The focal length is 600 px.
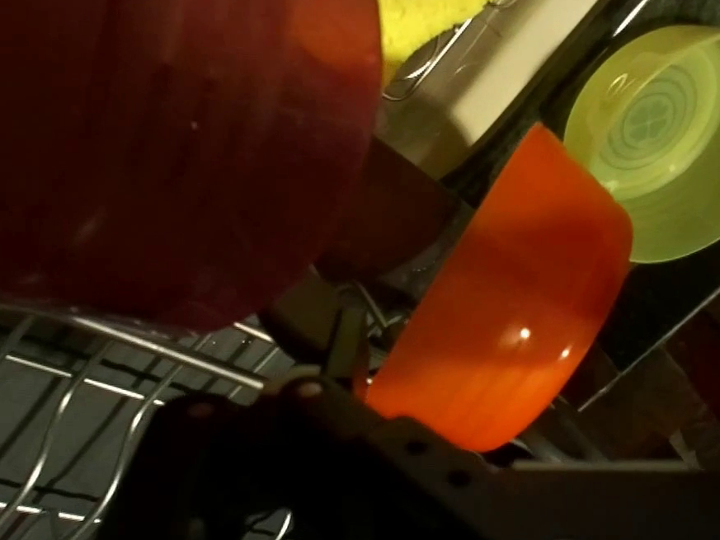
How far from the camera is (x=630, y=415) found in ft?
1.130

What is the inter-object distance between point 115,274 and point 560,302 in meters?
0.116

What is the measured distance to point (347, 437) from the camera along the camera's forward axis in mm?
95

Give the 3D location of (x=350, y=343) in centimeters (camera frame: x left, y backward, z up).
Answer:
(0.2, -13.7, -1.6)

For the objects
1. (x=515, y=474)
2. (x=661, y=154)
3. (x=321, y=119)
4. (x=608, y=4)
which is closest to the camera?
(x=515, y=474)

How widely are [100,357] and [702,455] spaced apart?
11.65 inches

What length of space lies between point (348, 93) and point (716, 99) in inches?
10.99

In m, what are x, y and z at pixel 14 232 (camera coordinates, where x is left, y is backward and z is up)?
(0.060, -0.112, 0.007)

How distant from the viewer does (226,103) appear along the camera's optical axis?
10.2 cm

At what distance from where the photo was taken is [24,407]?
278mm

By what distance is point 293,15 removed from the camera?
10.2 cm

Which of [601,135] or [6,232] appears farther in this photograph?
[601,135]

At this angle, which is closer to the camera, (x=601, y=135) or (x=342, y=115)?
(x=342, y=115)

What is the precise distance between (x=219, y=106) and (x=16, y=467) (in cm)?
26.8

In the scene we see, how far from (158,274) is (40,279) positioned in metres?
0.022

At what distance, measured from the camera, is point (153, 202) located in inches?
4.25

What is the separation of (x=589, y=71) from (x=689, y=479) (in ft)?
0.806

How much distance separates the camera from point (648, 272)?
0.366m

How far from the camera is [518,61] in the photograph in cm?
30.8

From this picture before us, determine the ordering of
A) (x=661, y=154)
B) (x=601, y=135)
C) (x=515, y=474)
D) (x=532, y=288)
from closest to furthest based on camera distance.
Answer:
1. (x=515, y=474)
2. (x=532, y=288)
3. (x=601, y=135)
4. (x=661, y=154)

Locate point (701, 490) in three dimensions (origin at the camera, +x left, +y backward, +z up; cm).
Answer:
(-5.1, -8.7, -3.3)

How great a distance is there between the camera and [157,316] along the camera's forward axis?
0.411ft

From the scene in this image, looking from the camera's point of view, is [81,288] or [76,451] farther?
[76,451]
